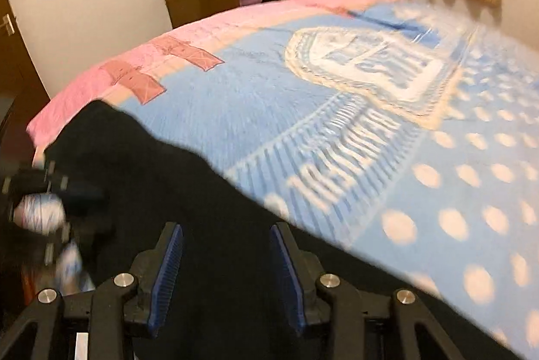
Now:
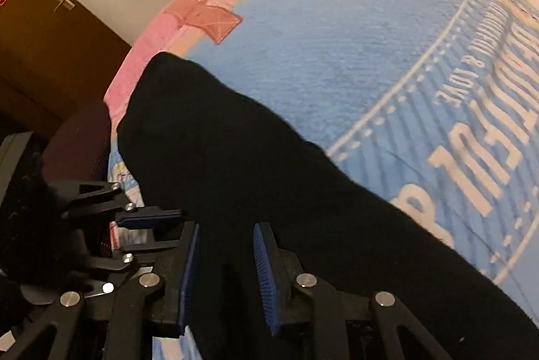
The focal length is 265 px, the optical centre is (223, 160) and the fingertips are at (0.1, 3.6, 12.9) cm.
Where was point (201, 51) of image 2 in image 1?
[129, 106]
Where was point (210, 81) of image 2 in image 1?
[137, 126]
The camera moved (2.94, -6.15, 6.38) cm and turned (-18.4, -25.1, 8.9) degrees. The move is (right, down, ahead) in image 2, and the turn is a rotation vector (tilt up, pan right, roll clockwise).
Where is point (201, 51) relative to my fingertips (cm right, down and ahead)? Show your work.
In image 1: (129, 106)
Lens distortion: too large to triangulate
Depth ≈ 31.5 cm
Right of the camera ≈ -2.9 cm
Down from the camera ≈ -13.9 cm
From the fingertips = (right, down, depth) - fingertips = (-2.9, -13.9, 31.5) - (0.1, 3.6, 12.9) = (-3.0, -17.5, 18.6) cm
Between the fingers? no
